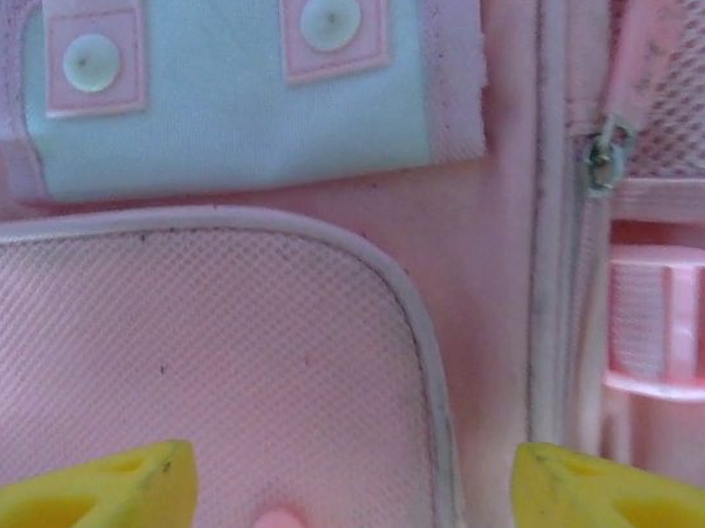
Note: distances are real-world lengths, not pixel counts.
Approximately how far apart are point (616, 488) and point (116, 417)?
105mm

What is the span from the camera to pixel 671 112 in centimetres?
10.7

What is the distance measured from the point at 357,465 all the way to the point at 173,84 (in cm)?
9.4

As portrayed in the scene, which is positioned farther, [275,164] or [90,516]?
[275,164]

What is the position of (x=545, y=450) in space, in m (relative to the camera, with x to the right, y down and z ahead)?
(0.032, 0.031, 0.084)

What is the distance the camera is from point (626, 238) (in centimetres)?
11.5

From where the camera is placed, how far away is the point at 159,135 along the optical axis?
0.374 ft

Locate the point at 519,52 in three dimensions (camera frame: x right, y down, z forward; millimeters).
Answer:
(34, -43, 104)

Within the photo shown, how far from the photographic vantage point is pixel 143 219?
113 mm

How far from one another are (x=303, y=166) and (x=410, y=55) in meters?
0.032

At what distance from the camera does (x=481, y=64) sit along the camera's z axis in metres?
0.103

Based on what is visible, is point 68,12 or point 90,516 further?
point 68,12

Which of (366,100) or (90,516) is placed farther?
(366,100)

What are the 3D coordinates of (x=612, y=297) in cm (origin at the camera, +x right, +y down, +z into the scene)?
(5.7, 0.7, 11.3)

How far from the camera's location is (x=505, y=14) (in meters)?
0.104

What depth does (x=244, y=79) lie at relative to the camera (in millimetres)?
112

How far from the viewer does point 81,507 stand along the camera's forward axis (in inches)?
2.72

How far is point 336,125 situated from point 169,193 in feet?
0.148

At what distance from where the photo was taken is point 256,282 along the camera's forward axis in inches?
4.36
